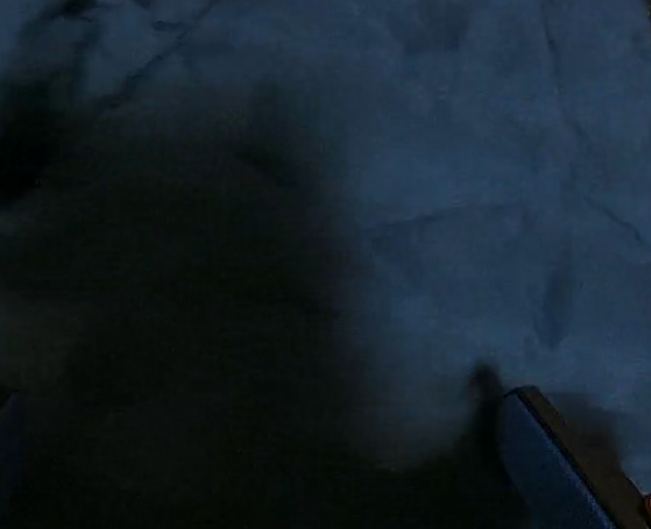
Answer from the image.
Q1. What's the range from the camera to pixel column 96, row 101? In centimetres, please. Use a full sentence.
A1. Measured from the camera, pixel column 96, row 101 is 15.5 centimetres away.

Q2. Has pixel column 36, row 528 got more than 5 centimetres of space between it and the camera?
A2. yes

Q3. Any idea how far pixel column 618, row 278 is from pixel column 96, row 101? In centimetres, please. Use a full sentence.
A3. Going straight from pixel column 618, row 278 to pixel column 96, row 101 covers 16.5 centimetres.

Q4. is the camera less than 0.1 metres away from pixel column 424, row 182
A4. no

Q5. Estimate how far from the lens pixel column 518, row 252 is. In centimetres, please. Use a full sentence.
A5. From the viewpoint of this photo, pixel column 518, row 252 is 13.6 centimetres away.

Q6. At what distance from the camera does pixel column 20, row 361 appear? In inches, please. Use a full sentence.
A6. Pixel column 20, row 361 lies at roughly 4.7 inches from the camera.

